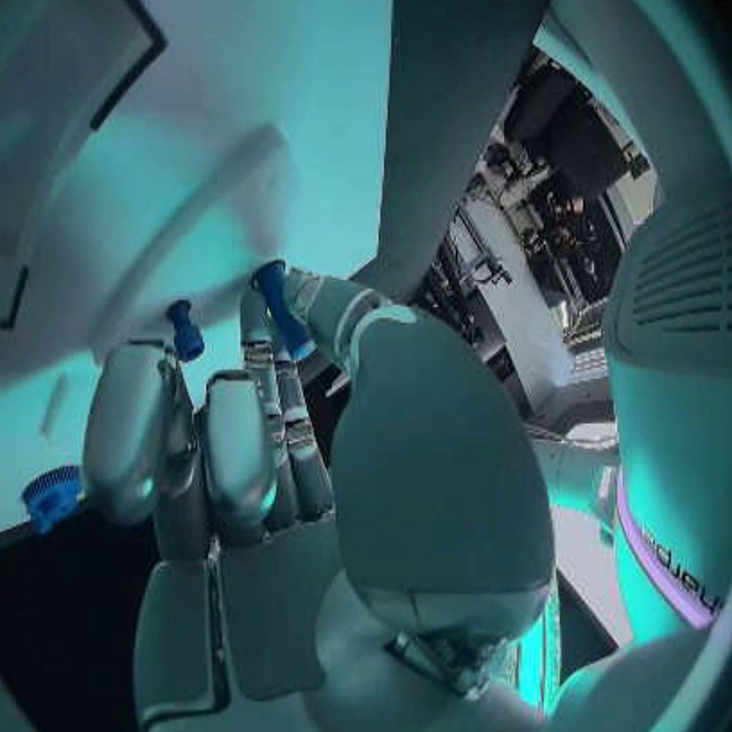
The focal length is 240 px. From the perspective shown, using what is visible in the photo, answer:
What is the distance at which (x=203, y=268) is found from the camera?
0.275 feet

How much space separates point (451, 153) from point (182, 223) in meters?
0.180

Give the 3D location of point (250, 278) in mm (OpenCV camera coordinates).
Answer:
(-60, -37, 115)

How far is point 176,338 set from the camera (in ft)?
0.274

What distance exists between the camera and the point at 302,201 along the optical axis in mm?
103

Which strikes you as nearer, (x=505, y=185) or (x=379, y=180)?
(x=379, y=180)

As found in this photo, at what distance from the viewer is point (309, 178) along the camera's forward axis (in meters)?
0.095

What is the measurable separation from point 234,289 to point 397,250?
7.51 inches

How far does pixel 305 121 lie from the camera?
70mm

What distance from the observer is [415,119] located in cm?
10.3

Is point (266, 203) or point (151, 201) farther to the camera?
point (266, 203)

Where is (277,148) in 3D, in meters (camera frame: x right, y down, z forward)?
(-0.031, -0.064, 0.071)

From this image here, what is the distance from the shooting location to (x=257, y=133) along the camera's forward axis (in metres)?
0.061

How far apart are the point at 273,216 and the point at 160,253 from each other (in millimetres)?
50

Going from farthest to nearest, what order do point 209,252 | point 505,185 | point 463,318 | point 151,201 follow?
1. point 505,185
2. point 463,318
3. point 209,252
4. point 151,201

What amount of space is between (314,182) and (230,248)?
0.150ft

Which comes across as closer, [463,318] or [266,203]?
[266,203]

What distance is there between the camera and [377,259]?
237 millimetres

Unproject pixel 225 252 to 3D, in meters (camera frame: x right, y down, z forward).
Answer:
(-0.058, -0.039, 0.087)

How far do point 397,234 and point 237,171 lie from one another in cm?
17.7

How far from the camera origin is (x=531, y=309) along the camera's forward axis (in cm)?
257.9

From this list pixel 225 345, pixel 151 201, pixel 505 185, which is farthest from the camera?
pixel 505 185

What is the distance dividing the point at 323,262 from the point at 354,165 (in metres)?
0.067
